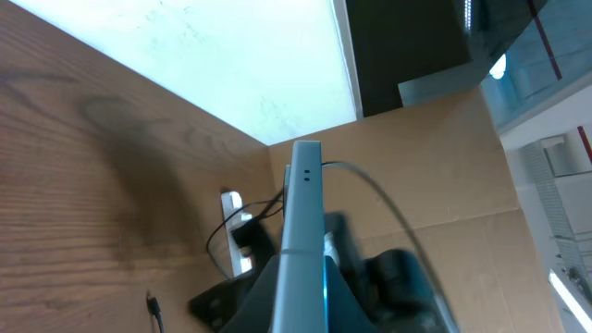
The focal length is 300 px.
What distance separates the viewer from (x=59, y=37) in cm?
39.7

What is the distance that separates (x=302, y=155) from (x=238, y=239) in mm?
263

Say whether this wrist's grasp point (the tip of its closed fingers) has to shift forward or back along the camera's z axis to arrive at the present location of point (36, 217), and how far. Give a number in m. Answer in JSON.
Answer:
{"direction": "forward", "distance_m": 0.223}

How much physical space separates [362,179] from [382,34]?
0.497 metres

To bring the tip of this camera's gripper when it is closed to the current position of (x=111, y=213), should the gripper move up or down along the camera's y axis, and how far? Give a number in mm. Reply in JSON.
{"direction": "down", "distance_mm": 30}

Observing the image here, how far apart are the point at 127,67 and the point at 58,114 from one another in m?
0.177

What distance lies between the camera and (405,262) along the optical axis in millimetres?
304

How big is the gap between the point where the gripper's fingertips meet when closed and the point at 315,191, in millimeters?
27

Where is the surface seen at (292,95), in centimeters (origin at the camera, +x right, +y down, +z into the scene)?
(-1.5, -18.4, 77.9)

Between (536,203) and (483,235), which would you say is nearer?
(483,235)

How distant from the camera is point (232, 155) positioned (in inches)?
33.52

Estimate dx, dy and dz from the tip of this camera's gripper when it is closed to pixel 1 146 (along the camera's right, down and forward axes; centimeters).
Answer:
(-30.2, -5.4, 20.8)

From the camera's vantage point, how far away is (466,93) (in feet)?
3.241

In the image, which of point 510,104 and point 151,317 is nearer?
point 151,317

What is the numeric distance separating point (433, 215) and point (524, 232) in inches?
9.92

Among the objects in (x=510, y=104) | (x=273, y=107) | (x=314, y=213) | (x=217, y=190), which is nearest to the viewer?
(x=314, y=213)

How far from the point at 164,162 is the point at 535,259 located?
3.359 feet

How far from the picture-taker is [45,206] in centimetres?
33.0

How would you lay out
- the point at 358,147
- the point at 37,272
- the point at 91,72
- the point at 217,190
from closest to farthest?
the point at 37,272, the point at 91,72, the point at 217,190, the point at 358,147

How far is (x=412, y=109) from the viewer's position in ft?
3.386

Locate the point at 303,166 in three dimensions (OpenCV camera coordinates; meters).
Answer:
(0.002, 0.000, 0.109)

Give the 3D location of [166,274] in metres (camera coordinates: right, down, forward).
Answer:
(-0.215, 0.175, 0.488)

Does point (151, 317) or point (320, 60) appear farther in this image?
point (320, 60)

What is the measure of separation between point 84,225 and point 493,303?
1.032m

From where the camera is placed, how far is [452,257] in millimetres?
925

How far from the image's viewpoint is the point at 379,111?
1067 millimetres

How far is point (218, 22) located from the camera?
1.510ft
